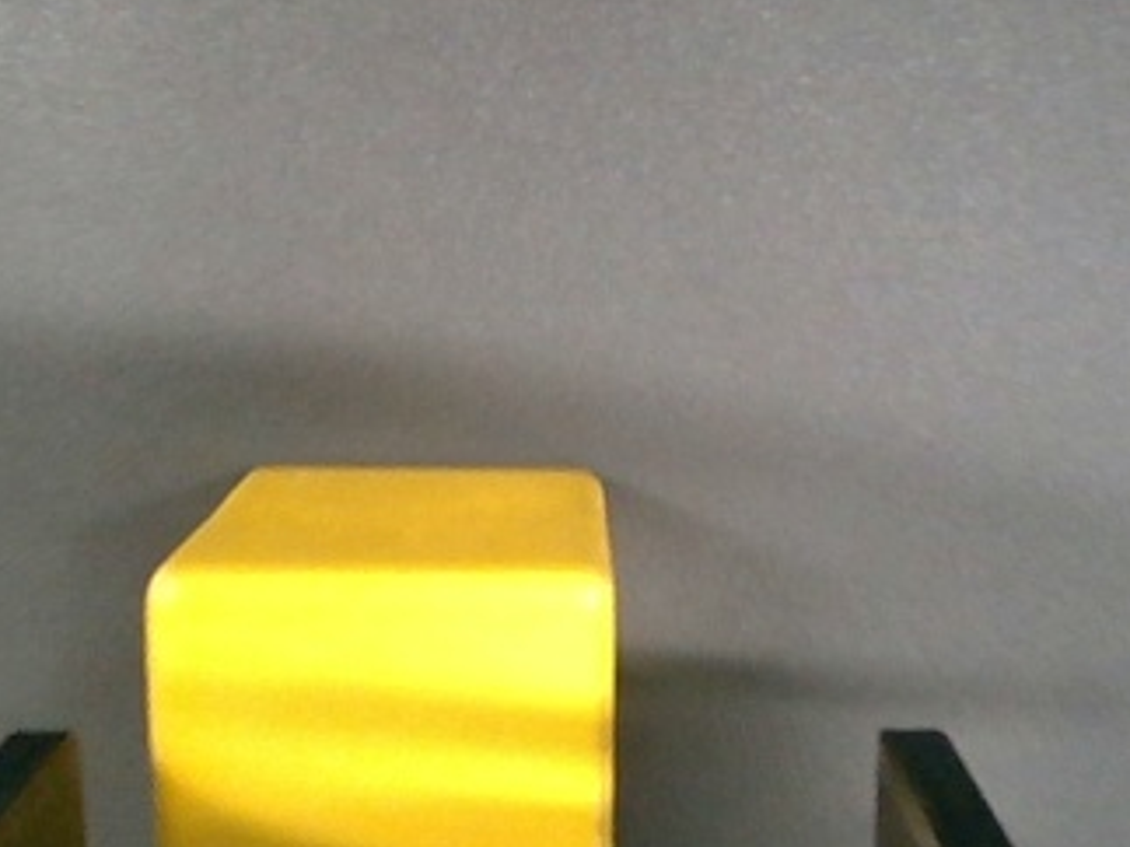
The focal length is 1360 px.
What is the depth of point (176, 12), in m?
0.185
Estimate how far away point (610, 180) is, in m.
0.188
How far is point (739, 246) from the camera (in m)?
0.189
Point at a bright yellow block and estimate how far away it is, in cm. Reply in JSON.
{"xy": [379, 642], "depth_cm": 13.8}
